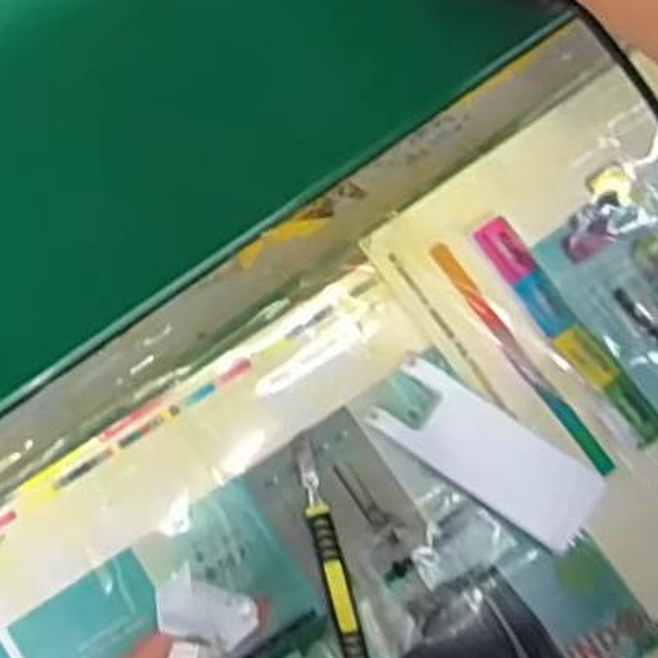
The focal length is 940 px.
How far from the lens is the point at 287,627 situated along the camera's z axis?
1.335 ft

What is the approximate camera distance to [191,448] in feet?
1.379

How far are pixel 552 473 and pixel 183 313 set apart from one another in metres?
0.183

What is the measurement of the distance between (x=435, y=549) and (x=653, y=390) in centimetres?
12.6

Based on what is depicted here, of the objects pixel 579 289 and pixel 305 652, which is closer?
pixel 305 652

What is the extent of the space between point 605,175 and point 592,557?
7.14 inches

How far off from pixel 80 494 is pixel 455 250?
0.207 meters

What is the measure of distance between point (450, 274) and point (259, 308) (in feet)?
0.300

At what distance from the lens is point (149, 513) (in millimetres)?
414

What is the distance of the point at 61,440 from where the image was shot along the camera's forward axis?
41.8cm

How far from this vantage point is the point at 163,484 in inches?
16.41

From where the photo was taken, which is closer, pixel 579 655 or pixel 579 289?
pixel 579 655

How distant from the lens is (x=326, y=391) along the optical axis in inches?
16.93

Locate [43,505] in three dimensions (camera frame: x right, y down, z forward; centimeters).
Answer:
(-12.7, 7.9, 40.9)

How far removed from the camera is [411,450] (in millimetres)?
421

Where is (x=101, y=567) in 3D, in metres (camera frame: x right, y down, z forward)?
(-0.100, 0.106, 0.407)

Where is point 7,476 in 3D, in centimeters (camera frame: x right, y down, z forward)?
(-14.5, 6.6, 41.3)

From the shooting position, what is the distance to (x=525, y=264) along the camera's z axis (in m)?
0.448

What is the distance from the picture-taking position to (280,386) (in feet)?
1.405

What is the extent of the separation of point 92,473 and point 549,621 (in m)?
0.212
